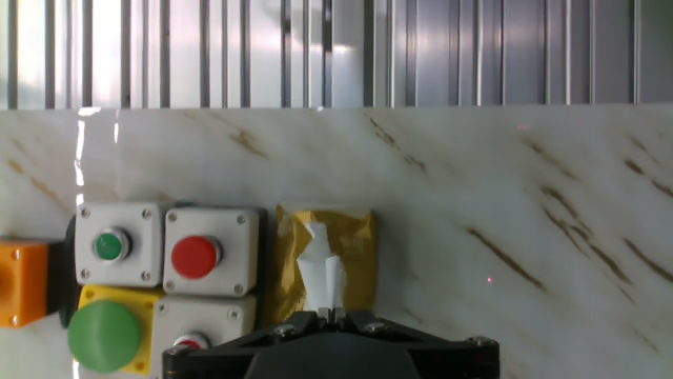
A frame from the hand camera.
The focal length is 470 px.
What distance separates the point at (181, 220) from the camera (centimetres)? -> Around 39.1 centimetres.
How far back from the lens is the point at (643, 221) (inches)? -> 16.8 inches from the camera.
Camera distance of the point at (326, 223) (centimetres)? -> Maybe 39.7 centimetres.
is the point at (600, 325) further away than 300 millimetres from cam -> yes
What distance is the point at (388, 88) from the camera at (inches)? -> About 17.6 inches.
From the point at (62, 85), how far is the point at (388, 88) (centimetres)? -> I'd say 32.1 centimetres.
